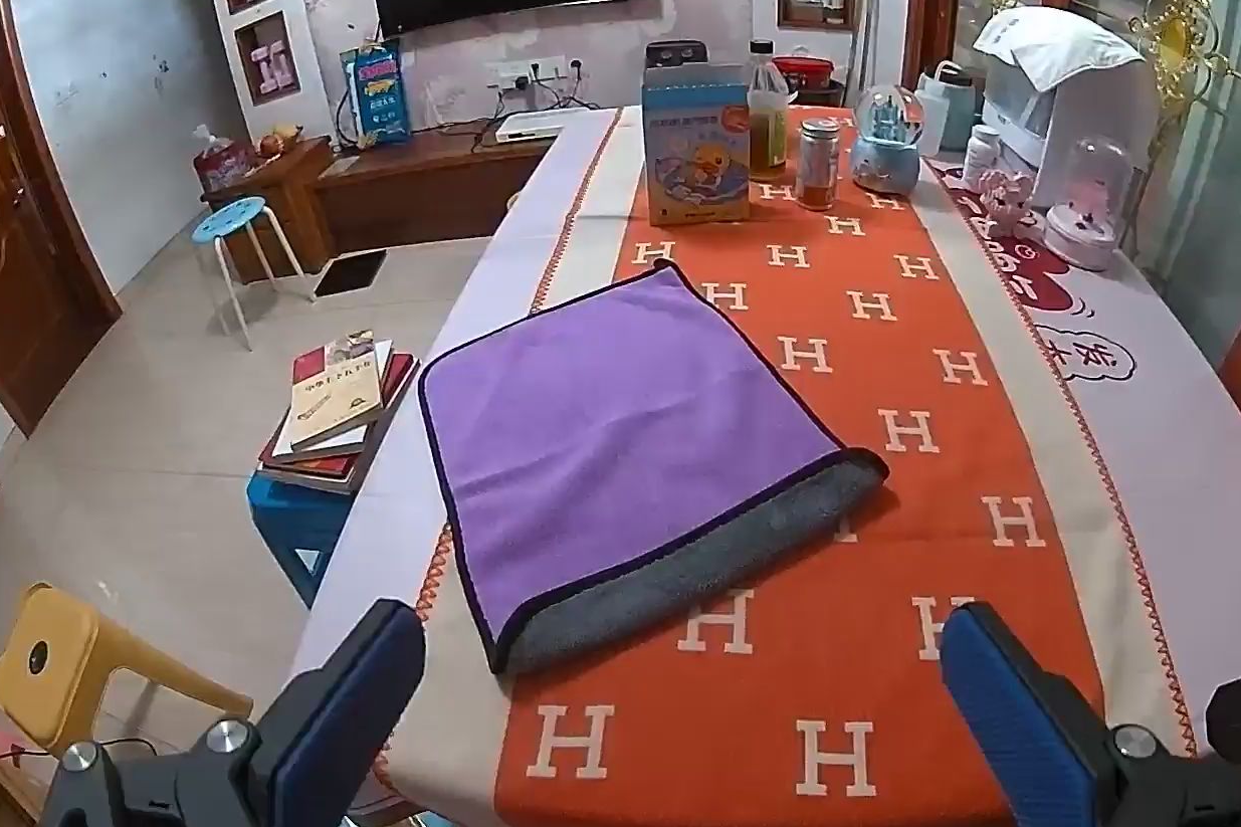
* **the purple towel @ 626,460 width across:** 291 mm
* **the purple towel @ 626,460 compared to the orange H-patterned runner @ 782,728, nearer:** the orange H-patterned runner
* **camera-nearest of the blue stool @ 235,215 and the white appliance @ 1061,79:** the white appliance
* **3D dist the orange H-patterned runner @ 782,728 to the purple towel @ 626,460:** 225 mm
